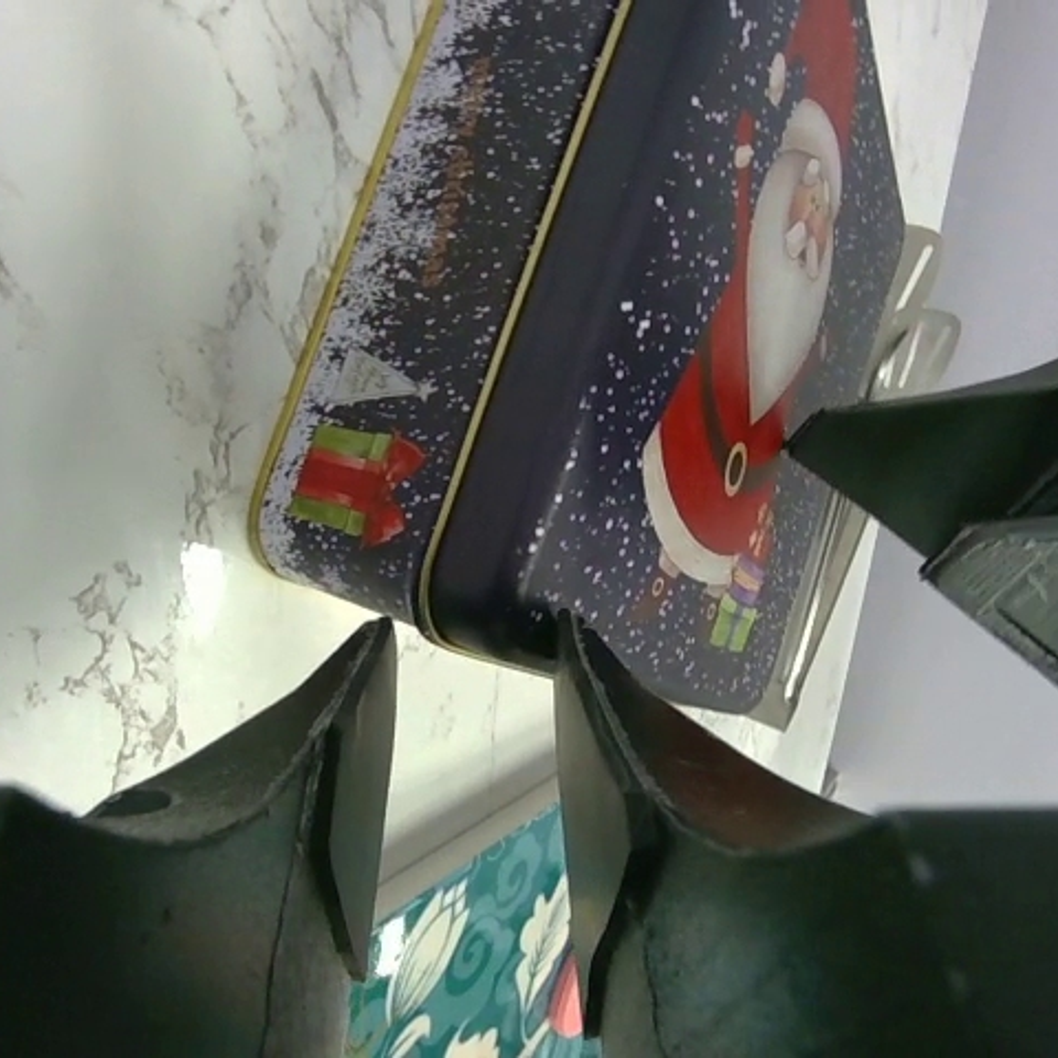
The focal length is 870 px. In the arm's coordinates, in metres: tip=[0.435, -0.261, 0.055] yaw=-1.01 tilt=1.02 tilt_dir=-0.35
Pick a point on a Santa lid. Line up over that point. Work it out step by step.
Santa lid: at (825, 38)
Spot straight below the gripper: (467, 640)
Error right in the image ≈ 0.102 m
Error up in the image ≈ 0.106 m
Image right, in the arm's axes = (cos(yaw), sin(yaw)) = (cos(-1.01), sin(-1.01)) = (0.532, -0.847)
Image up, in the arm's axes = (-sin(yaw), cos(yaw)) = (0.847, 0.532)
Move = error right * image right + error up * image up = 0.102 * (0.532, -0.847) + 0.106 * (0.847, 0.532) = (0.144, -0.030) m
Goal = tip + move = (0.435, -0.261) + (0.144, -0.030) = (0.579, -0.291) m
Length of the move = sqrt(0.144^2 + (-0.030)^2) = 0.147 m
Already lined up (within 0.02 m)? 0.147 >= 0.02, so no
